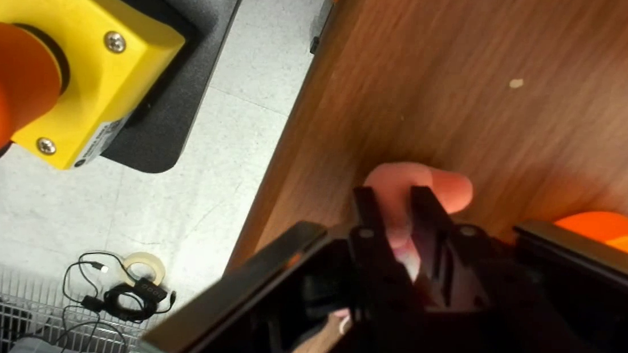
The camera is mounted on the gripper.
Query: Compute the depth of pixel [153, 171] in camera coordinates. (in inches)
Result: 9.6
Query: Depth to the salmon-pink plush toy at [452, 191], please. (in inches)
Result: 6.9
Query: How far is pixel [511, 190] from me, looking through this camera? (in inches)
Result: 7.6
